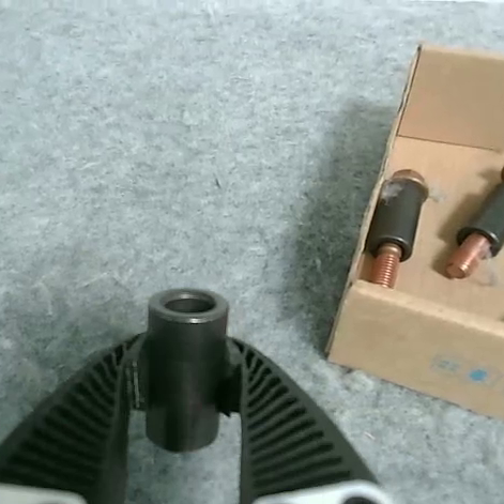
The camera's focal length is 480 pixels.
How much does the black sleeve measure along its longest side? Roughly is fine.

Estimated 4 centimeters.

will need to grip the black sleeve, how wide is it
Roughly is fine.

2 centimeters wide.

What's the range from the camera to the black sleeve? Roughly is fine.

Somewhere near 11 centimeters.

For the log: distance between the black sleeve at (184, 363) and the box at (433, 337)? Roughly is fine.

About 8 centimeters.

